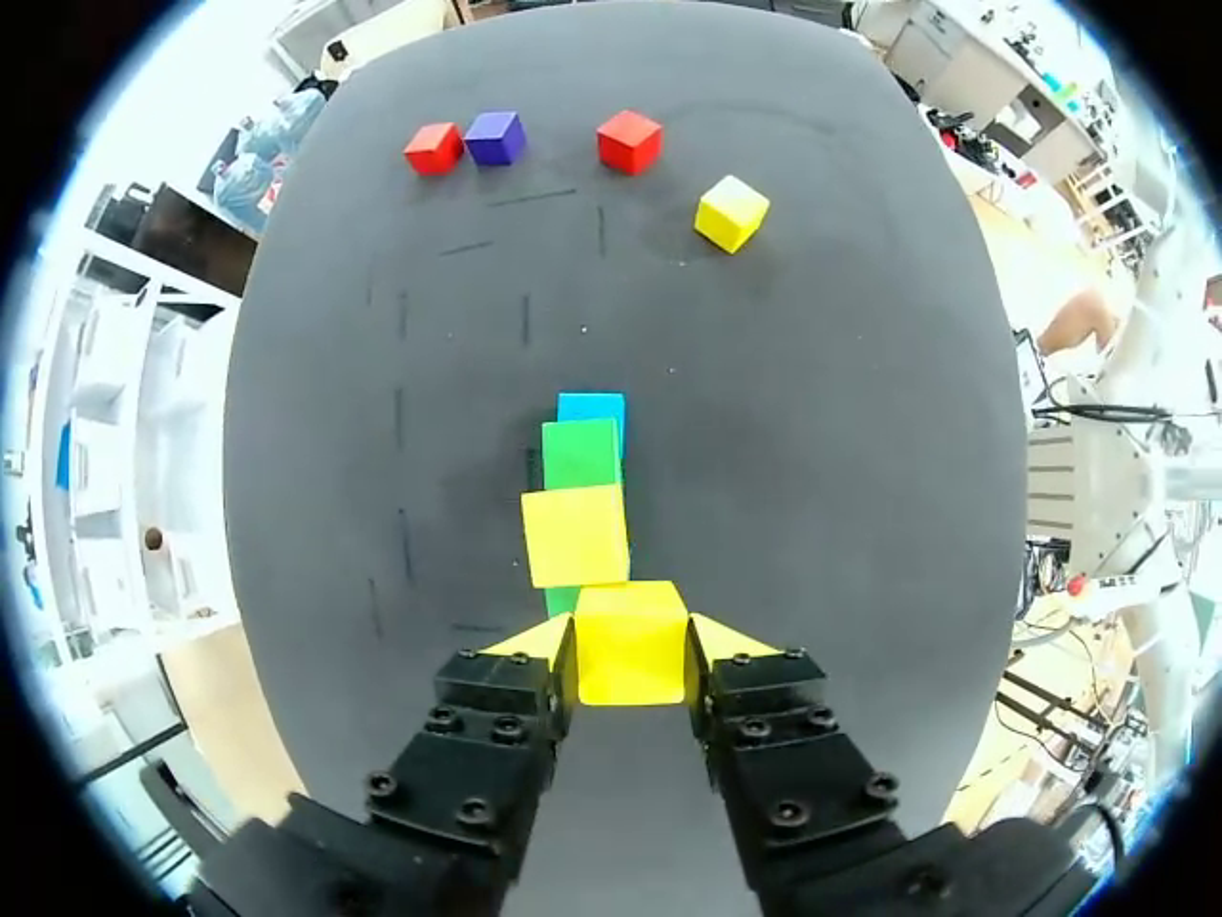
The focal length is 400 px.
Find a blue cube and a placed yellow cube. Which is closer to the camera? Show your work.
Blue cube: pixel (590, 407), depth ≈ 18.2 cm
Placed yellow cube: pixel (575, 535), depth ≈ 12.2 cm
Compare the depths: 12.2 < 18.2
Answer: placed yellow cube
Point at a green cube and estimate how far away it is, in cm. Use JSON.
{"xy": [579, 453], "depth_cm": 15.1}
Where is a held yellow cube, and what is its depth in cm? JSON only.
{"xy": [631, 646], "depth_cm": 9.8}
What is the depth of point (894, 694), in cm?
20.5
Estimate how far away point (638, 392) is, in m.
0.211
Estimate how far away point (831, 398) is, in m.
0.210
